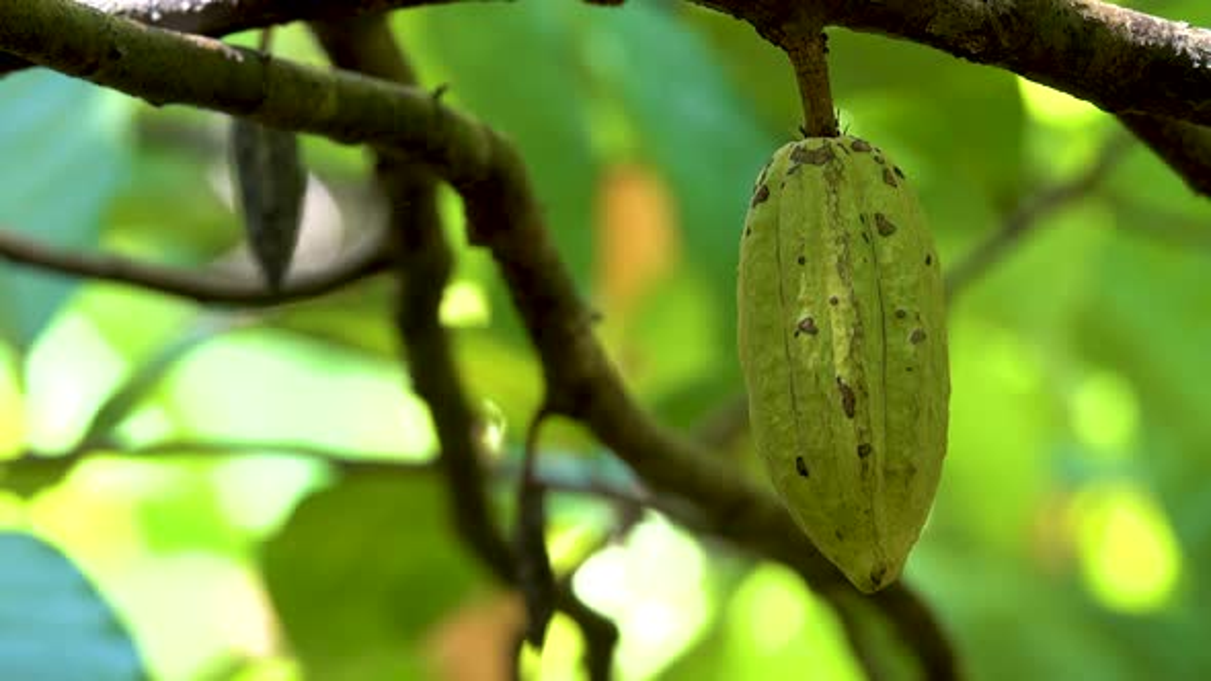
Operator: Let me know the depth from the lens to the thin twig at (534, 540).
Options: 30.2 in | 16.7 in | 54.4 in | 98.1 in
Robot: 54.4 in
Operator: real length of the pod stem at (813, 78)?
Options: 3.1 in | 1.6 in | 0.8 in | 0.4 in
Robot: 1.6 in
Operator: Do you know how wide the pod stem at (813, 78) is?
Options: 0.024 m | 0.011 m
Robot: 0.011 m
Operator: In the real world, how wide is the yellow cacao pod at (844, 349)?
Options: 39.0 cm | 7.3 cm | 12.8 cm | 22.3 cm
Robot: 7.3 cm
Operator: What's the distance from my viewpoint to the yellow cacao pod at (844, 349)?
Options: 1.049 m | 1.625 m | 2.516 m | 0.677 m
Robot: 1.049 m
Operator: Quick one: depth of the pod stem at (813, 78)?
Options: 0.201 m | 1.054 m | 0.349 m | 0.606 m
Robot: 1.054 m
